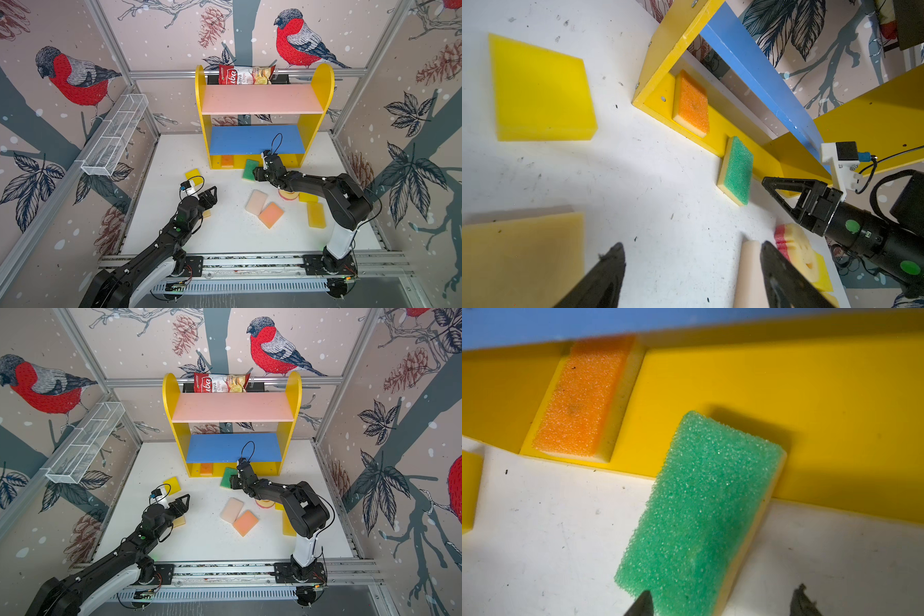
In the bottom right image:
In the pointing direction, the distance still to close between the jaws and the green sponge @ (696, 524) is 5 centimetres.
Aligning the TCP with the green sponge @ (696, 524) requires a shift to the left.
